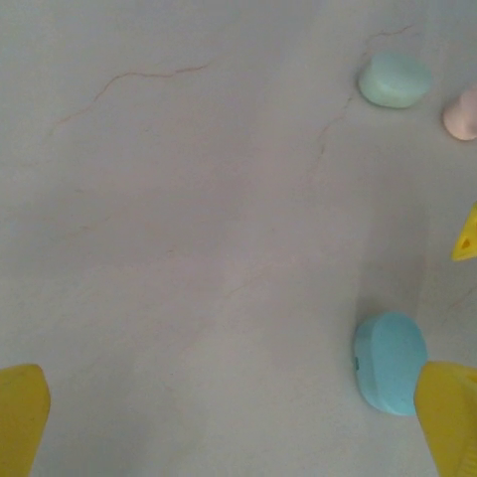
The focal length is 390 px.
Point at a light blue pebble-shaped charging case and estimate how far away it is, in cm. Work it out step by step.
Position in the image: (391, 353)
Edge pixels: (390, 312), (390, 412)
Span in the image = 412 - 312 = 100 px
Actual span: about 5.8 cm
Distance = focal length * actual span / span in the image = 390 * 5.8 / 100 = 22.6 cm
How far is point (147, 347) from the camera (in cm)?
21.8
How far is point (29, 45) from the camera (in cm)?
25.8
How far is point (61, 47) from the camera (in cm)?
26.4
